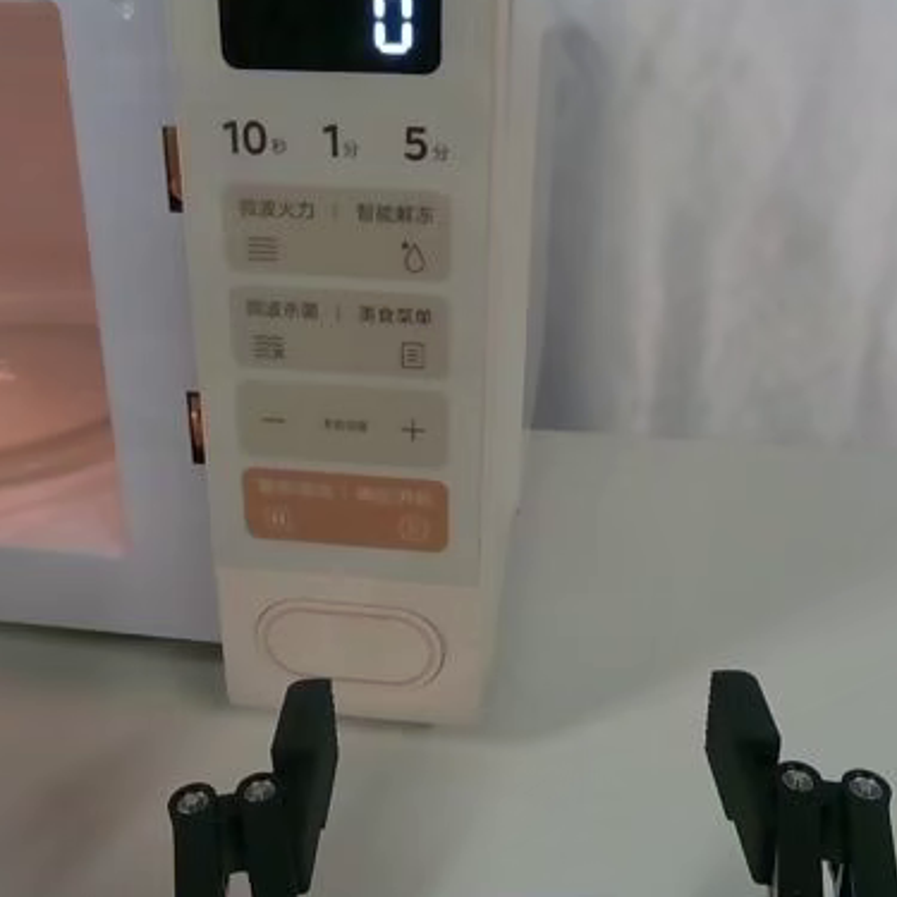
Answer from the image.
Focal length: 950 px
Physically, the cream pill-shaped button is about 2.3 inches in length.
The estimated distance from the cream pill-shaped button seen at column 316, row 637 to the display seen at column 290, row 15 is 6.9 inches.
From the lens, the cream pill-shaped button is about 11.3 inches away.
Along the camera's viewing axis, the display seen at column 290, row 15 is 8.7 inches out.
